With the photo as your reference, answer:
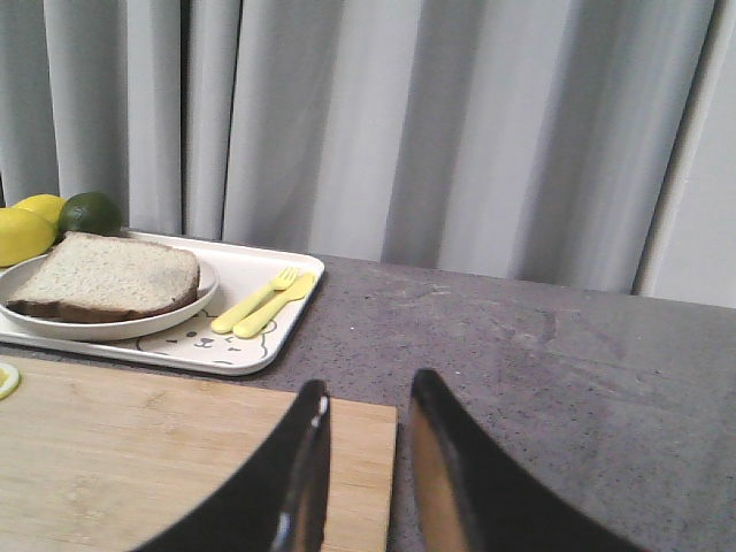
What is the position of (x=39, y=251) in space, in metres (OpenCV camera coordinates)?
(-0.355, -0.013, 0.624)

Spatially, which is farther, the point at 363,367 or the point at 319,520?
the point at 363,367

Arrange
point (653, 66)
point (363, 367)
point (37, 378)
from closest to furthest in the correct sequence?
point (37, 378)
point (363, 367)
point (653, 66)

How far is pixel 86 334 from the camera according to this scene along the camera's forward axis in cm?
46.6

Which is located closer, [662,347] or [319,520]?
[319,520]

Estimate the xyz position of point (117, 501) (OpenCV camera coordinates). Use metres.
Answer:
(-0.137, 0.133, 0.318)

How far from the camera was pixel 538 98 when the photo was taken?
0.665 m

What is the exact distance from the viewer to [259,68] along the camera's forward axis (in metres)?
0.682

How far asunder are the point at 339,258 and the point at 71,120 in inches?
15.34

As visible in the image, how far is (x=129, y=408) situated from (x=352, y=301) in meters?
0.283

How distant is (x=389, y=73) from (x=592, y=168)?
27.8 centimetres

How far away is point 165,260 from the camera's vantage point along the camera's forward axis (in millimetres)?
537

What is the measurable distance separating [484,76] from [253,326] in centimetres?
40.4

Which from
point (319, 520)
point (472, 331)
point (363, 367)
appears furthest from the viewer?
point (472, 331)

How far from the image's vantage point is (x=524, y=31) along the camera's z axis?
2.131ft

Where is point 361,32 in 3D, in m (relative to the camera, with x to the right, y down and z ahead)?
(-0.003, -0.276, 0.683)

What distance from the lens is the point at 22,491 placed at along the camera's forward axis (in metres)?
0.319

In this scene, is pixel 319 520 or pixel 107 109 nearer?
pixel 319 520

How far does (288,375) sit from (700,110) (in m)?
0.536

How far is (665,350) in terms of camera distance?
58.5 cm

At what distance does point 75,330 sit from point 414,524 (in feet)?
1.010

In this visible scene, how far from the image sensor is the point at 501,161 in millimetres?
706

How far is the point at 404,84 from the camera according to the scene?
0.674 meters
